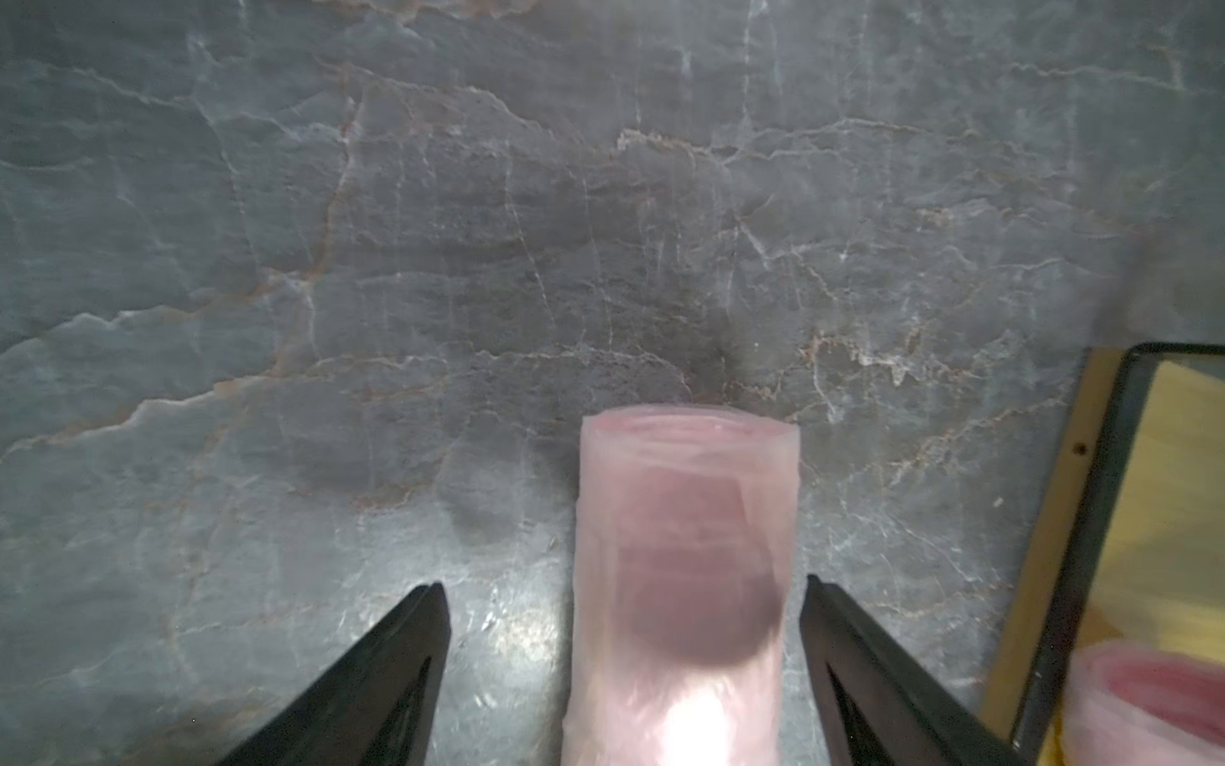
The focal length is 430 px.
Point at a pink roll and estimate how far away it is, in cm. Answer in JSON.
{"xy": [683, 543], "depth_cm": 8.7}
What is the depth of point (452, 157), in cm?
11.1
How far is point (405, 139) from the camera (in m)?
0.108
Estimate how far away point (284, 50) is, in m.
0.102
